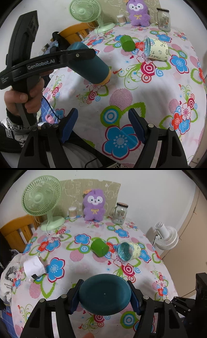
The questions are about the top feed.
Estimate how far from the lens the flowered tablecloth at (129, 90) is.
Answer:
About 19.5 cm from the camera.
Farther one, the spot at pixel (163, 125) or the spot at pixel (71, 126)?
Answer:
The spot at pixel (163, 125) sits farther back.
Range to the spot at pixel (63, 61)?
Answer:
Estimated at 7.7 cm.
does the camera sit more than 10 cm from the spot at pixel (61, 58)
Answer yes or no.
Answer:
no
